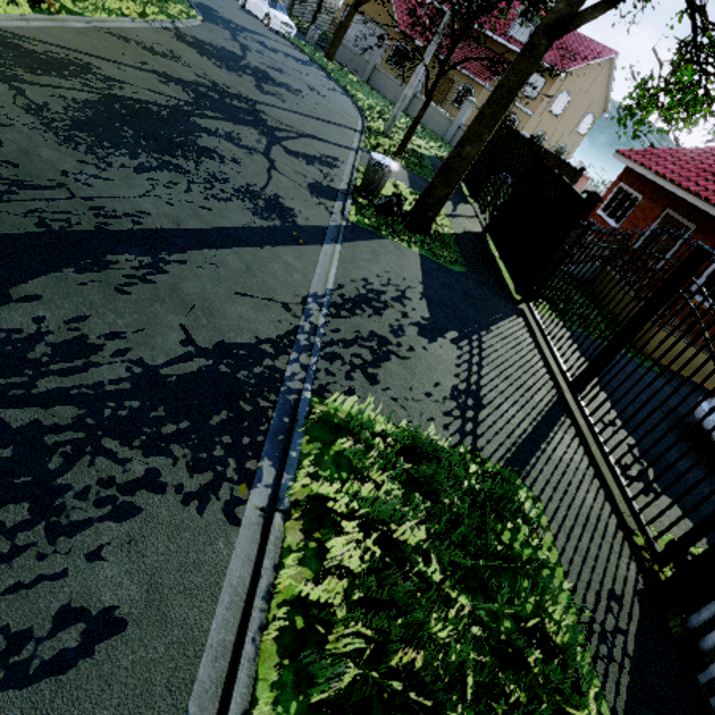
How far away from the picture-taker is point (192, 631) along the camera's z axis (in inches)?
129

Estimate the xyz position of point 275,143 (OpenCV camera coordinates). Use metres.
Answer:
(-1.87, -4.91, 11.18)

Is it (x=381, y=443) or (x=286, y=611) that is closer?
(x=286, y=611)

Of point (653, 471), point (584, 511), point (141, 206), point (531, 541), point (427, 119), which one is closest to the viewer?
point (531, 541)

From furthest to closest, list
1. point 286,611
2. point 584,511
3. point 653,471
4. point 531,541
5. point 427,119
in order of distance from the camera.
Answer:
point 427,119 > point 653,471 > point 584,511 > point 531,541 > point 286,611

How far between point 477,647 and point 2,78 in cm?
919

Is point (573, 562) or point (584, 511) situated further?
point (584, 511)

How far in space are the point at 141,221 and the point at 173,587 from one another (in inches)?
174

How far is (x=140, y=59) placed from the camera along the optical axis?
11.0 m

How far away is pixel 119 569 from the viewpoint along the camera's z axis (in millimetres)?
3298

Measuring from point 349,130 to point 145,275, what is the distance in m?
13.0

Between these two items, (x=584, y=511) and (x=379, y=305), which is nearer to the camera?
(x=584, y=511)

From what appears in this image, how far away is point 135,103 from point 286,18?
23.0m

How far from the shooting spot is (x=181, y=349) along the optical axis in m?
4.91

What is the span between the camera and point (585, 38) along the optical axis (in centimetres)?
3334

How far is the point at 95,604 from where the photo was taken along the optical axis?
122 inches

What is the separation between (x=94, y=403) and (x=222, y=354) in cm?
135

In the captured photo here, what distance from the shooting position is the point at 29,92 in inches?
285

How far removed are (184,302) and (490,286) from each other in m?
7.02

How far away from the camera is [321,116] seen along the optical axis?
1578cm

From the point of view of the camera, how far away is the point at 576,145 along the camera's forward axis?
39517 millimetres

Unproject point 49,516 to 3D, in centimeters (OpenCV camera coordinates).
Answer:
(-186, 94, 332)

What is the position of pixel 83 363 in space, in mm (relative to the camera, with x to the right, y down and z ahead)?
(-2204, 25, 4246)
